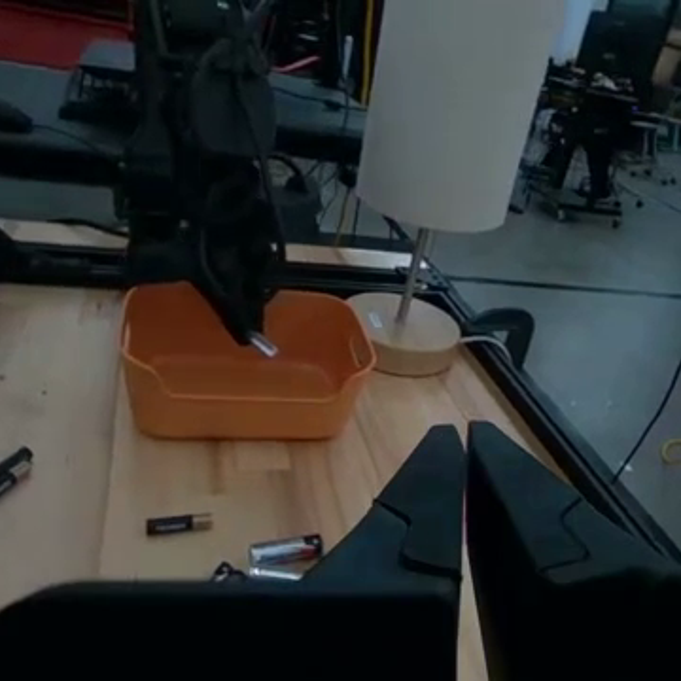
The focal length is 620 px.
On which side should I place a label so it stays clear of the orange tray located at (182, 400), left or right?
right
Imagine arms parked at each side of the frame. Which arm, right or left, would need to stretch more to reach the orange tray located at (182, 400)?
right
